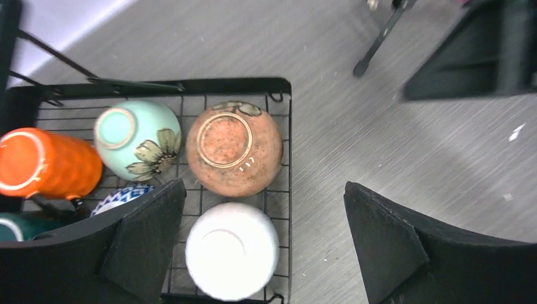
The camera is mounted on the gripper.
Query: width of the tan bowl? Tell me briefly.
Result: Somewhere near 11.8 cm.
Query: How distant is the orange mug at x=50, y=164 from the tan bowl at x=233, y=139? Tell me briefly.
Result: 22.2 cm or so.
